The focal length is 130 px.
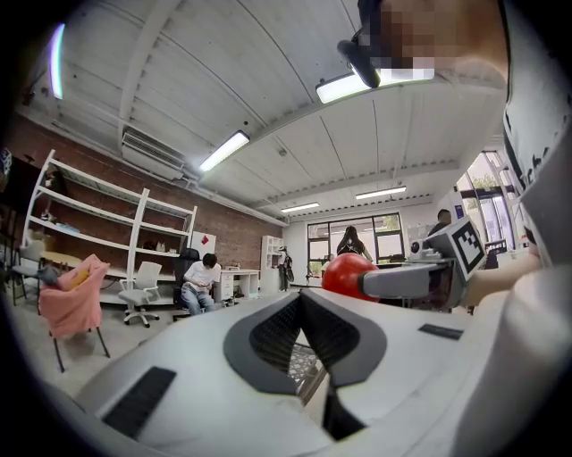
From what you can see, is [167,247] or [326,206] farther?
[326,206]

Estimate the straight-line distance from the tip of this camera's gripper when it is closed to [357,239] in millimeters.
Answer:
1696

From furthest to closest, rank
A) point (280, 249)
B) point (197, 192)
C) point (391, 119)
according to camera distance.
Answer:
1. point (280, 249)
2. point (197, 192)
3. point (391, 119)

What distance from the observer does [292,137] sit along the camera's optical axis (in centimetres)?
173.3

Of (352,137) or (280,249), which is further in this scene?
(280,249)

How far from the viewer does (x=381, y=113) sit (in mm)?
1190

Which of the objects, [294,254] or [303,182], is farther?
[294,254]

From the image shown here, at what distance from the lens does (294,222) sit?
5.053 m

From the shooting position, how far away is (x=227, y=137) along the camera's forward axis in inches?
64.73

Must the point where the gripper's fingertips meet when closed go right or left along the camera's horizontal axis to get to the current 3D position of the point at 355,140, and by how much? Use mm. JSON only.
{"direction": "right", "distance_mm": 928}

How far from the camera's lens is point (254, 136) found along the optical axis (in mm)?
1593

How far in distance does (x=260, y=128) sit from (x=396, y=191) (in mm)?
2711

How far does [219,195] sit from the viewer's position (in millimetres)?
2780

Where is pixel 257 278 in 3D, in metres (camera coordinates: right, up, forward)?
(-0.893, -1.399, 3.307)

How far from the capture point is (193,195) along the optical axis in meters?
2.571

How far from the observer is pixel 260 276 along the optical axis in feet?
12.638

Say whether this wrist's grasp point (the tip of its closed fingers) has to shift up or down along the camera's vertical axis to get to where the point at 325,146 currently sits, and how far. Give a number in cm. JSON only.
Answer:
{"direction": "up", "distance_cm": 126.1}

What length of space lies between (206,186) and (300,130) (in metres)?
2.632

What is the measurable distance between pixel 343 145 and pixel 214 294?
12.036 ft

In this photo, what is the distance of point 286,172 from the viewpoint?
2.552m

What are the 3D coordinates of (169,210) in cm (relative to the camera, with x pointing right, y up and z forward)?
(-219.7, 26.1, 190.2)

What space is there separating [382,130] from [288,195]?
2.446 m

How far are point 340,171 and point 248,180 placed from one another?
1.934 meters

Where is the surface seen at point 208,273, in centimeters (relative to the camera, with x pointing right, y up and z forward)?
(-117.2, -69.0, 164.8)

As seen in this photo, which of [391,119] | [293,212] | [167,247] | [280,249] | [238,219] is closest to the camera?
[391,119]

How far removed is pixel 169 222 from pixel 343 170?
11.644 ft

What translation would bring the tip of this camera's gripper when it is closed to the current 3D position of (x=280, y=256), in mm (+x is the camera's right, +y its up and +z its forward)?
(-413, -1042, 4390)
